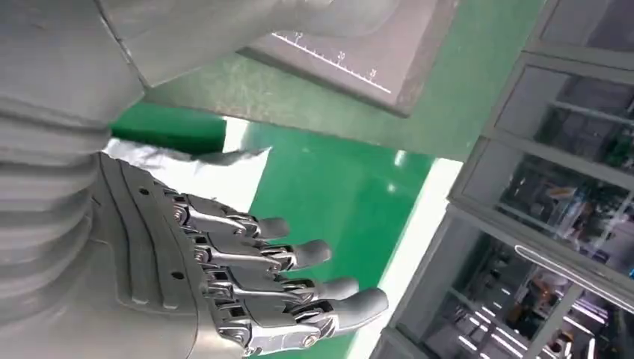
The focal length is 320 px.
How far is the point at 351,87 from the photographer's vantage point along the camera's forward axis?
0.947 feet

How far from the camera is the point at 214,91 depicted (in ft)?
0.805

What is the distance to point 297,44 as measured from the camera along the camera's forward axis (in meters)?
0.232

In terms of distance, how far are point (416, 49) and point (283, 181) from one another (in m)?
0.200

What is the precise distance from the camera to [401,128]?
0.433 meters

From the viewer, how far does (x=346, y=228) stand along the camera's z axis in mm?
531

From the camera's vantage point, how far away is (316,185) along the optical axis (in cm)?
42.8

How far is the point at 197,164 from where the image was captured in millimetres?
267

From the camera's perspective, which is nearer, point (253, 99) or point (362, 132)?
point (253, 99)

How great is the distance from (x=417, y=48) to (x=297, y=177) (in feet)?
0.634

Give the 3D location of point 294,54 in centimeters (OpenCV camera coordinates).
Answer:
(-1.7, -9.2, 23.4)

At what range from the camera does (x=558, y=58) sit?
6.406ft

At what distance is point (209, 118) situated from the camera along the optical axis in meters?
0.268

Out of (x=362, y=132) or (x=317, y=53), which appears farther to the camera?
(x=362, y=132)

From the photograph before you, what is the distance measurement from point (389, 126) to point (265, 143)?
0.171m

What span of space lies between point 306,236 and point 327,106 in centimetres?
20.3

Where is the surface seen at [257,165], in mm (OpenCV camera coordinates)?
(-60, -16, 324)

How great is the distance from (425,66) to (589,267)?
2.060 metres

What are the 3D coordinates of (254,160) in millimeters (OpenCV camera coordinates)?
(-62, -21, 319)

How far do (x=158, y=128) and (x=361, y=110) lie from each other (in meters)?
0.211
